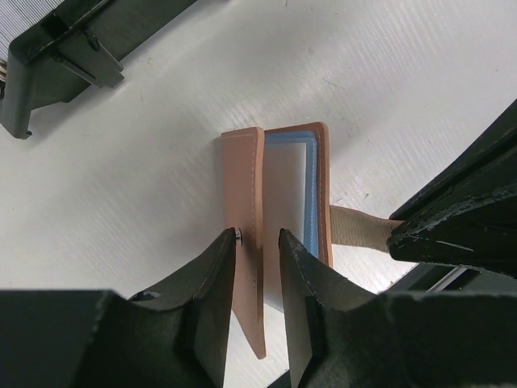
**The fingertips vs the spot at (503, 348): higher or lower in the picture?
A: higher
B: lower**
A

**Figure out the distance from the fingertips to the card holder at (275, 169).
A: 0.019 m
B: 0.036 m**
B

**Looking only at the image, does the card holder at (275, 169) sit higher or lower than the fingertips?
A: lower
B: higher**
B

